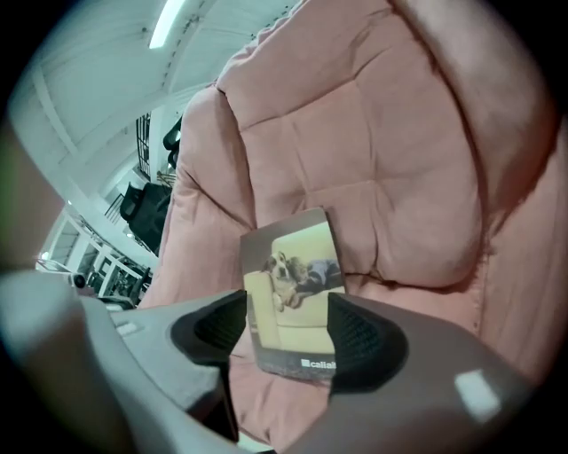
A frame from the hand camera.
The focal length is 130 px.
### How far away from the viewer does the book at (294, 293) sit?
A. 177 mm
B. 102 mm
A. 177 mm

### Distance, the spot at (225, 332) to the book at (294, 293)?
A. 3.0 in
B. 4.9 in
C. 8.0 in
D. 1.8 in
B. 4.9 in

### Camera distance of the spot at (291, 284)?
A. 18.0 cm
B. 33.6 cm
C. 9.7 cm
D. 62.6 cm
A. 18.0 cm

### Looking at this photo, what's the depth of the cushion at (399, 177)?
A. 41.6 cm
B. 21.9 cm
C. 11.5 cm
C. 11.5 cm

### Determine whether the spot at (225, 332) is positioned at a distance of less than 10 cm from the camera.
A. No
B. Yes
B. Yes

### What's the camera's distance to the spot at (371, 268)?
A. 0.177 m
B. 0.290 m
A. 0.177 m

